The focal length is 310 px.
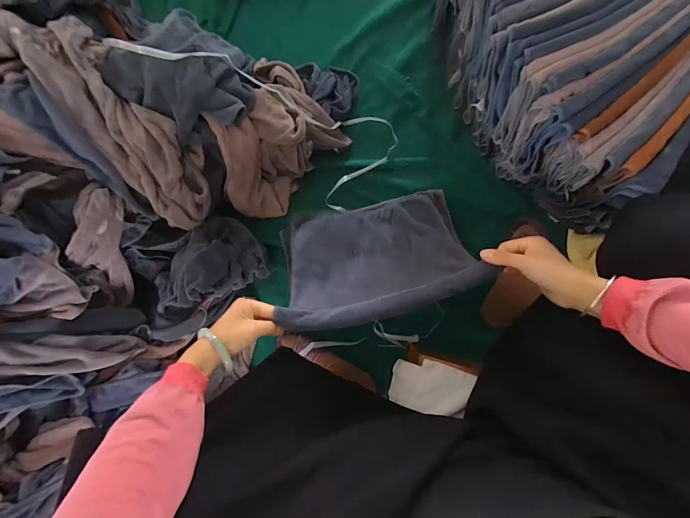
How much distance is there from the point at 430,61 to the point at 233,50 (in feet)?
1.476

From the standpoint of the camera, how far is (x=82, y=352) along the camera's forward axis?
521 mm

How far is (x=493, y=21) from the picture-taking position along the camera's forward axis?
1.357 ft

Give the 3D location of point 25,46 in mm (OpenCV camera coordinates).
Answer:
(-542, -359, 521)

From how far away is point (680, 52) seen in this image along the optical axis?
0.344m

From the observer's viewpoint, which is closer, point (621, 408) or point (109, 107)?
point (621, 408)

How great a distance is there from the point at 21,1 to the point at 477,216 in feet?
3.469

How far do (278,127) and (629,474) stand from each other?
69.3cm

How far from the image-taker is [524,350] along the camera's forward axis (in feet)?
1.385

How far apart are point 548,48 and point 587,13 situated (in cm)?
5.6

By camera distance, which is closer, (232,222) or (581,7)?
(581,7)

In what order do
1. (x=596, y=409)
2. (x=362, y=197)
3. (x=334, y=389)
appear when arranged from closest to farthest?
(x=596, y=409) < (x=334, y=389) < (x=362, y=197)

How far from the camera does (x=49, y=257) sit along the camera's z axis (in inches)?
19.22

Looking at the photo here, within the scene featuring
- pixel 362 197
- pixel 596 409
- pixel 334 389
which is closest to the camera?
pixel 596 409

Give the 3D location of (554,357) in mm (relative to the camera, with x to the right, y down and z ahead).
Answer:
(265, 124, 388)

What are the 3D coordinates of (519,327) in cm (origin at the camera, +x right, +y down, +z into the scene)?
(24.6, 9.7, 43.4)

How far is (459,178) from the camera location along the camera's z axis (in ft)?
2.194

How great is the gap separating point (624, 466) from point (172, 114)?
794 millimetres

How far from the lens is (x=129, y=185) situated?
55.7cm

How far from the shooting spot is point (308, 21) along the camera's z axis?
0.788 m

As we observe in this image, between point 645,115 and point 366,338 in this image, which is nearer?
point 645,115

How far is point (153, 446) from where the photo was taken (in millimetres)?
278

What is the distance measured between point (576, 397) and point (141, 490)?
45.3 centimetres
